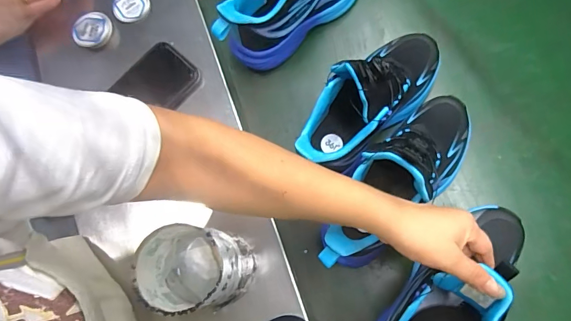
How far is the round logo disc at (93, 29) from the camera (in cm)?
52.5
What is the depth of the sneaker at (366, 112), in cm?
43.8
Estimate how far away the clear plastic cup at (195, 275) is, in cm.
39.7
